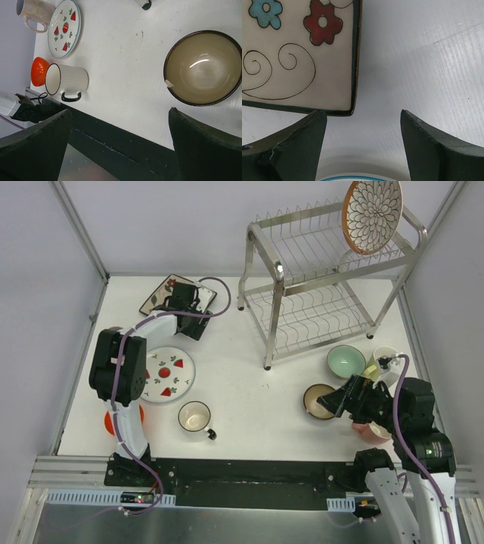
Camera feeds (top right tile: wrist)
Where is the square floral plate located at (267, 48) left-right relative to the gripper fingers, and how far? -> Left 96 millimetres
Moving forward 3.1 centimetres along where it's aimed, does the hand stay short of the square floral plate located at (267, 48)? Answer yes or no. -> Yes
